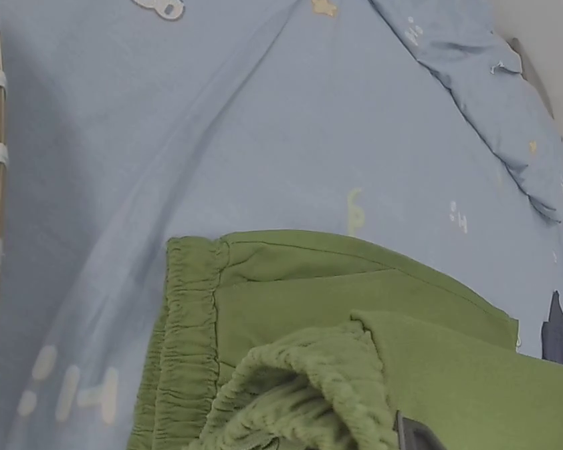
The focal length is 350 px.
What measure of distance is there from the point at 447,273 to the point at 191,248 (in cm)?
29.6

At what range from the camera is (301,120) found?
0.285 meters

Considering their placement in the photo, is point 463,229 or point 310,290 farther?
point 463,229

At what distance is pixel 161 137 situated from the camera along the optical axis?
0.210 meters

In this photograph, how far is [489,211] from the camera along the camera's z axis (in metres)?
0.483

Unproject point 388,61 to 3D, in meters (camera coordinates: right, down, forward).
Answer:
(0.126, -0.211, 0.403)

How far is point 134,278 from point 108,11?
17.1 centimetres

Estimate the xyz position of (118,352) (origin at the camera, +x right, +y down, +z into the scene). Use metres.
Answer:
(-0.083, 0.061, 0.166)

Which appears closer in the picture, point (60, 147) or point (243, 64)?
point (60, 147)

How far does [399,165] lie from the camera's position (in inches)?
13.96

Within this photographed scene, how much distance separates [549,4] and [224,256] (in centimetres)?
165.2

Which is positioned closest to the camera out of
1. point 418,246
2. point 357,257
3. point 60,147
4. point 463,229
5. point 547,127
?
point 60,147

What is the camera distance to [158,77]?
0.714 ft

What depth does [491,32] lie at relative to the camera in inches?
21.98

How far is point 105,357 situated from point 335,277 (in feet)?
0.487

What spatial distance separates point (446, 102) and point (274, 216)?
39.5 centimetres

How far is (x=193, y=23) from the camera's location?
9.56 inches

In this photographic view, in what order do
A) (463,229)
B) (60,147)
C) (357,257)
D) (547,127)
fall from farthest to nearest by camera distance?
(547,127) → (463,229) → (357,257) → (60,147)

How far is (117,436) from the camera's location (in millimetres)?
152

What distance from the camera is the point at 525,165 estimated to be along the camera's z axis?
581mm

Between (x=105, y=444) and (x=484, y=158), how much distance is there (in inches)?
24.43

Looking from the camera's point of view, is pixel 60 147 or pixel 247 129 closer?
pixel 60 147

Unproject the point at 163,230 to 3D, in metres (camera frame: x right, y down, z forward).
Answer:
(-0.066, 0.002, 0.197)
